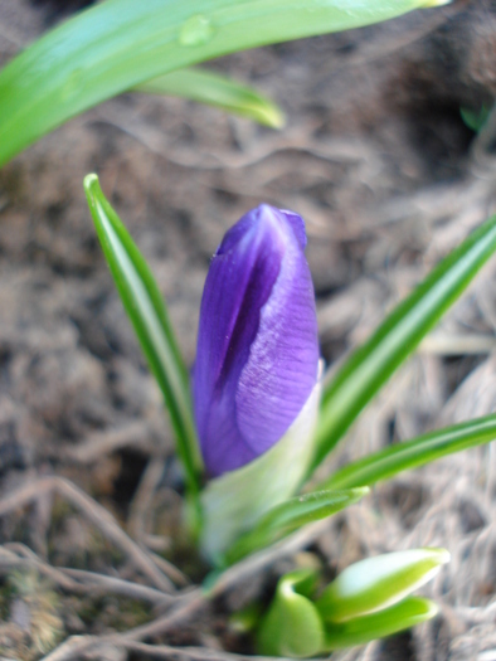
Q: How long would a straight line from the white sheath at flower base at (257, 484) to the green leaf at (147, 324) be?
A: 2.5 centimetres
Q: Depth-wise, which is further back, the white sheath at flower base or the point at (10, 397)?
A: the point at (10, 397)
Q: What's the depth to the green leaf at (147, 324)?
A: 11.9 centimetres
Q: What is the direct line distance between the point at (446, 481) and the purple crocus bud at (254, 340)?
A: 5.5 centimetres
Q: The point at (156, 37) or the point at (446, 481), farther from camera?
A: the point at (446, 481)
